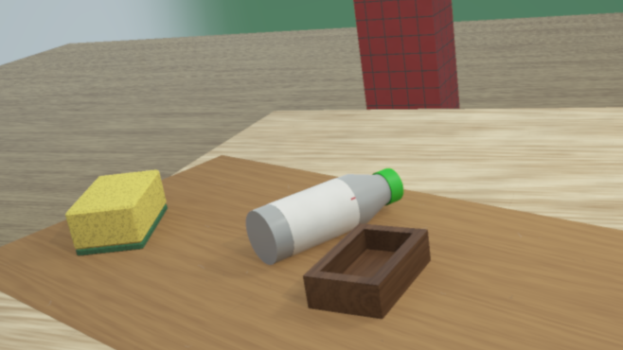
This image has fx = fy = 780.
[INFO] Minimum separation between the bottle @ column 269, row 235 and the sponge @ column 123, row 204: 104 millimetres
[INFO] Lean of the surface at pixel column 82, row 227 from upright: 0 degrees
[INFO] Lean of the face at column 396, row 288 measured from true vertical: 0 degrees
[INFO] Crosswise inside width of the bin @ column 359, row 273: 40 millimetres
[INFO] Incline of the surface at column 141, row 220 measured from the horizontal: 89 degrees
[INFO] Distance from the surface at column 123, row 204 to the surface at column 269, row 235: 146 millimetres
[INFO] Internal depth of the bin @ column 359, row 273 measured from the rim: 17 millimetres
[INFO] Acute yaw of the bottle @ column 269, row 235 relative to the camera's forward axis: 58 degrees
